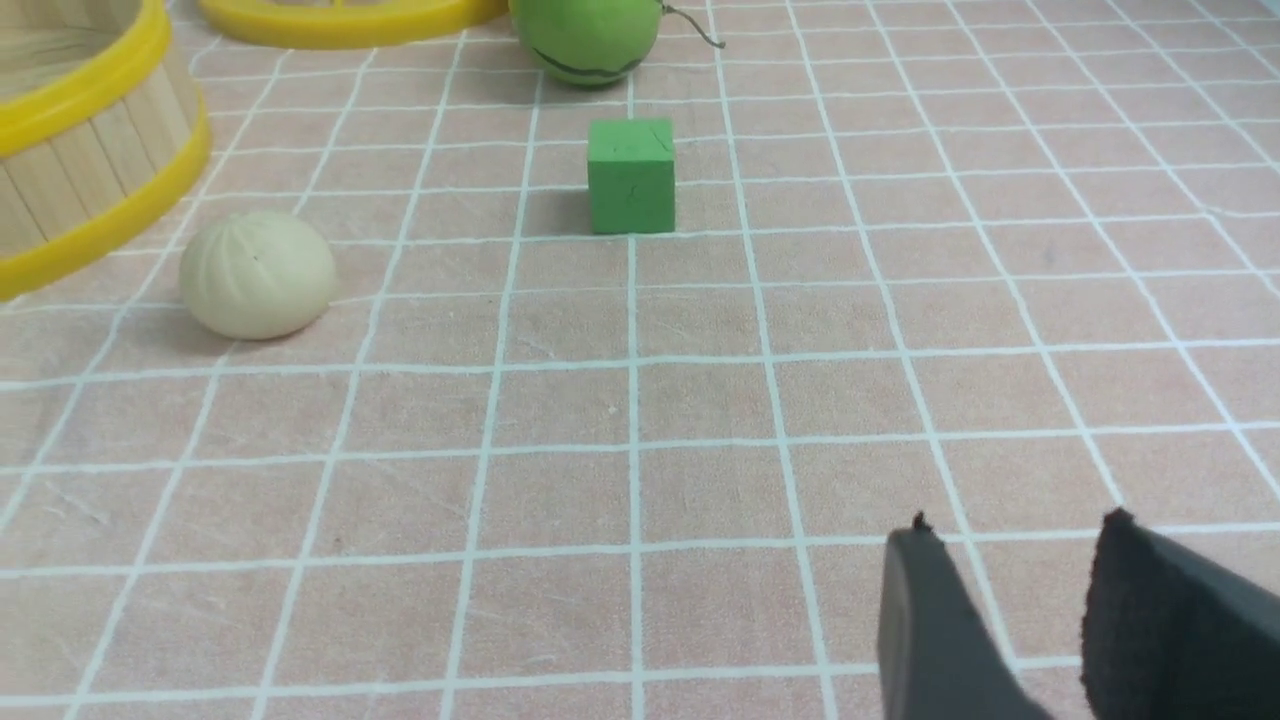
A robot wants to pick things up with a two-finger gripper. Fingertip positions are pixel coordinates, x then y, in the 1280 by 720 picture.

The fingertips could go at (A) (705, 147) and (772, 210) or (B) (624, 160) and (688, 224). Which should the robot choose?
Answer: B

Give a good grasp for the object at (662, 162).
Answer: [[569, 195], [700, 192]]

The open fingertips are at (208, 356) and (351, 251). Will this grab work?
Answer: Yes

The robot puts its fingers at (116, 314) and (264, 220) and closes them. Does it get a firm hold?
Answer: No

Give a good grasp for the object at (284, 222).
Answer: [[169, 301], [359, 304]]

